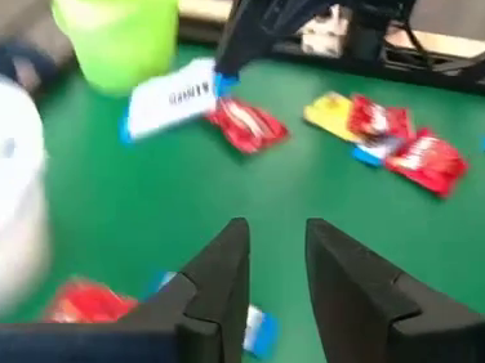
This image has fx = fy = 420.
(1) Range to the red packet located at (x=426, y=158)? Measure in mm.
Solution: 439
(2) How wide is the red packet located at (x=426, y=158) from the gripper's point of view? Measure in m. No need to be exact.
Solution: 0.06
